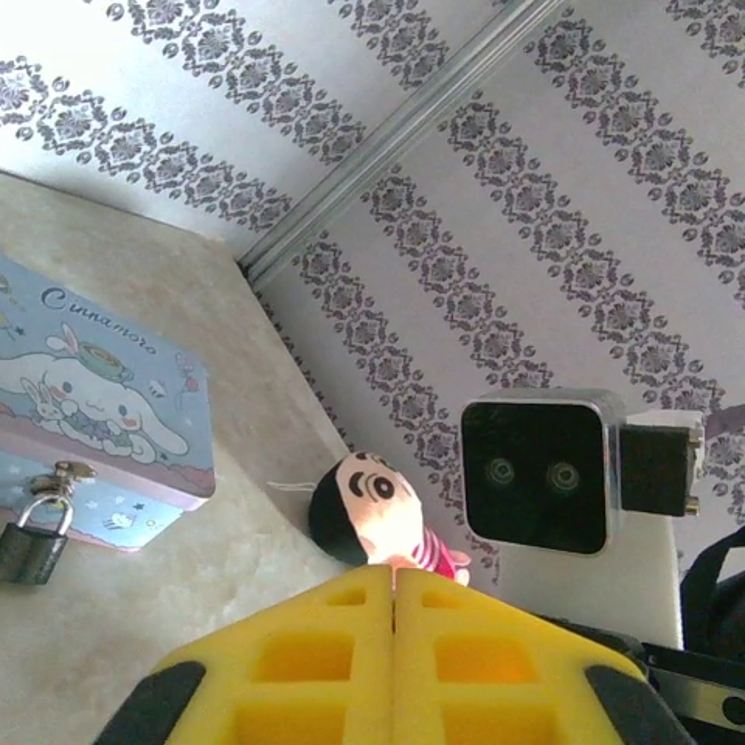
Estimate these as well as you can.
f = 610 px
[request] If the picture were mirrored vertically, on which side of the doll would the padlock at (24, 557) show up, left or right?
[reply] left
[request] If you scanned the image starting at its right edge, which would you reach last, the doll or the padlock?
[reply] the padlock
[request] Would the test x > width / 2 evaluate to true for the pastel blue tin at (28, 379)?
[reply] no
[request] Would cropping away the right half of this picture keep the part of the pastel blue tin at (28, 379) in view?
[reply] yes
